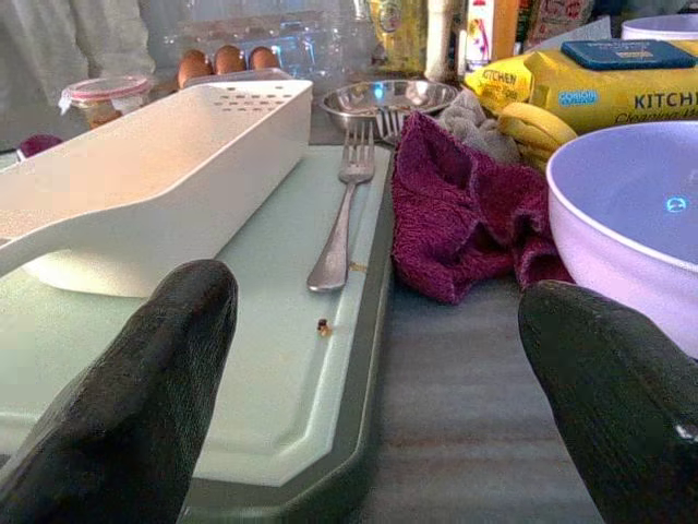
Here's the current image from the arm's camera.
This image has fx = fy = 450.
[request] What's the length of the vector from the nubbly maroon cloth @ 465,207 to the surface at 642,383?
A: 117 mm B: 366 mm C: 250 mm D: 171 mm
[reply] D
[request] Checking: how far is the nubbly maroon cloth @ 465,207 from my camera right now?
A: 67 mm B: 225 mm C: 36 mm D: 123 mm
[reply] B
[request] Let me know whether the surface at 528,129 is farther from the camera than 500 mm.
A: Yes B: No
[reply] B
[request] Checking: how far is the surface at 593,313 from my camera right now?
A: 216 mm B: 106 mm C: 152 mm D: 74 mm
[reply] D
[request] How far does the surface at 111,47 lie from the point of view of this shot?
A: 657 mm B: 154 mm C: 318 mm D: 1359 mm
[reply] A
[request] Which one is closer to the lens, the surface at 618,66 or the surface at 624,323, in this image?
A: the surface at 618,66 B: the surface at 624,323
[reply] B
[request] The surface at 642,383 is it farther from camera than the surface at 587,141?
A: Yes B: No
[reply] B
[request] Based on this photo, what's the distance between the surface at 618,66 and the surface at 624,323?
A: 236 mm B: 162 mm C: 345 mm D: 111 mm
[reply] C
